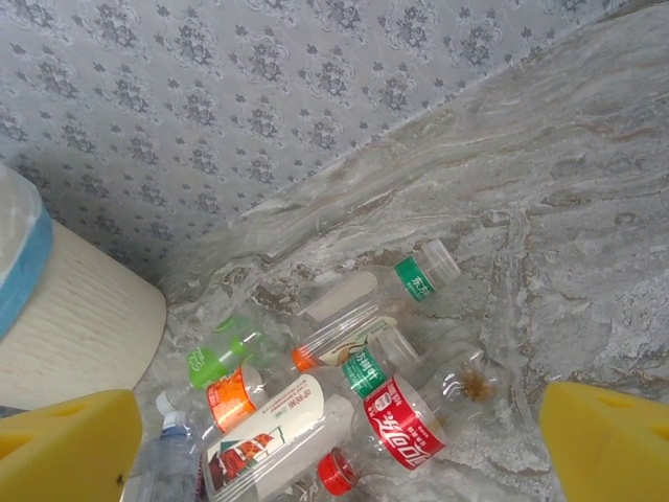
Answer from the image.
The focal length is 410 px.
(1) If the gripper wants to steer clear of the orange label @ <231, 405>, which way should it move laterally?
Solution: Right.
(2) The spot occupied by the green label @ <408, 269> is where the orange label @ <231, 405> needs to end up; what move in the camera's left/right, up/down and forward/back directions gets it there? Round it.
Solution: Right: 16 cm, up: 13 cm and back: 3 cm.
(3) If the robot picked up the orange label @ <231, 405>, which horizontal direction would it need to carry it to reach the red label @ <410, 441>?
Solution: Right.
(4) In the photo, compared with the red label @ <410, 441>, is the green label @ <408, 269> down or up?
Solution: Up.
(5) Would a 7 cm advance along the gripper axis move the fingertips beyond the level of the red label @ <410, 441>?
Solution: No.
